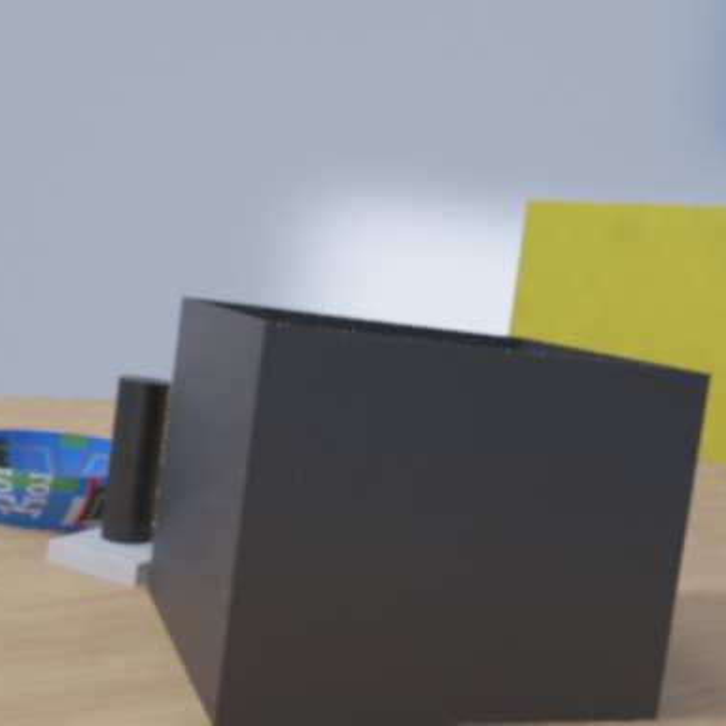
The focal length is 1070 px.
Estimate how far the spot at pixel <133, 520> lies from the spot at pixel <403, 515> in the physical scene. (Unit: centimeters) About 16.0 cm
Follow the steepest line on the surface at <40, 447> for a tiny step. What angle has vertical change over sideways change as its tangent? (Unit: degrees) About 77 degrees
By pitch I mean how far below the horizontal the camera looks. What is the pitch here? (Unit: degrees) About 4 degrees
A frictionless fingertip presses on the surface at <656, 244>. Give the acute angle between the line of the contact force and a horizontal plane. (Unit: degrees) About 0 degrees
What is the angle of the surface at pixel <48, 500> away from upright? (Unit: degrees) About 20 degrees
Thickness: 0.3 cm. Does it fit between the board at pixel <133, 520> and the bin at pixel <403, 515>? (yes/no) Yes
